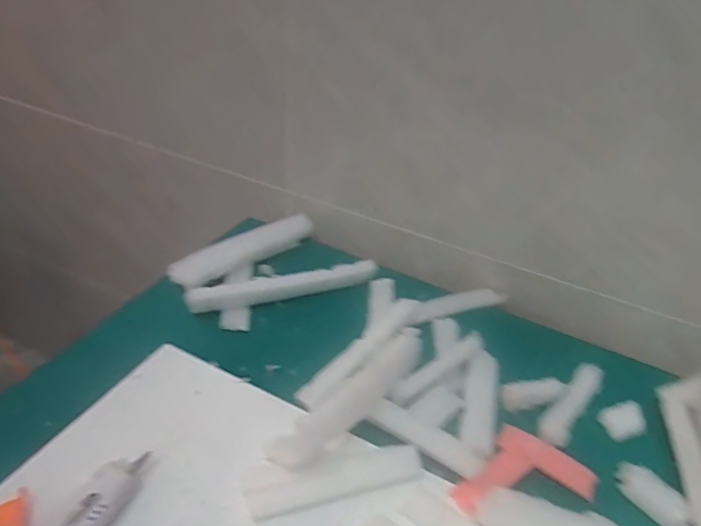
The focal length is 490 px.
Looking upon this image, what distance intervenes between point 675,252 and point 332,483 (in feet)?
1.564

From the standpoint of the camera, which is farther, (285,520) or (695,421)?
(695,421)

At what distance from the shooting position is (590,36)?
0.512 metres

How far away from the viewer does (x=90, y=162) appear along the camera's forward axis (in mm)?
1179

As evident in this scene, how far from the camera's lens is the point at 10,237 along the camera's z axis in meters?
1.364

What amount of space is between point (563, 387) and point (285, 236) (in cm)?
42.0

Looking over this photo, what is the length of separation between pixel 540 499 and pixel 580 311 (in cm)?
30.2

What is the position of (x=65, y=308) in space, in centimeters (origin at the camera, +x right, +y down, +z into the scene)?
(-86.9, 14.0, 156.9)

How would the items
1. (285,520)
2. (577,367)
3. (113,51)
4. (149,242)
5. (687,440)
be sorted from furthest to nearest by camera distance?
1. (149,242)
2. (113,51)
3. (577,367)
4. (687,440)
5. (285,520)

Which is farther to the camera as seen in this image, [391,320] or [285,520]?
[391,320]

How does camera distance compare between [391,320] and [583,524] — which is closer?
[583,524]

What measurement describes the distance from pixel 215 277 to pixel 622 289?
0.527 m

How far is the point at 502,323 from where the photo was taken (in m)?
0.614

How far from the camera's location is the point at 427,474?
446 millimetres

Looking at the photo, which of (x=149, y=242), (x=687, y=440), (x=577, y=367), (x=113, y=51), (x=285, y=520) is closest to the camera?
(x=285, y=520)

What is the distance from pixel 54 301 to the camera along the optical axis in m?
1.541

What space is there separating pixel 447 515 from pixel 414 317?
22.3cm

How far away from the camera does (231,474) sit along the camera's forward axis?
1.450 feet

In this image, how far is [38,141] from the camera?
3.629 feet

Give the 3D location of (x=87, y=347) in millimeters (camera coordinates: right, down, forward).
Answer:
(-284, 92, 554)

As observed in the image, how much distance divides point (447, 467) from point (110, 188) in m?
1.118

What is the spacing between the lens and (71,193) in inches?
50.11

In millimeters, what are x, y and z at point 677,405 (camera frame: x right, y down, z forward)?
(343, 150, 495)
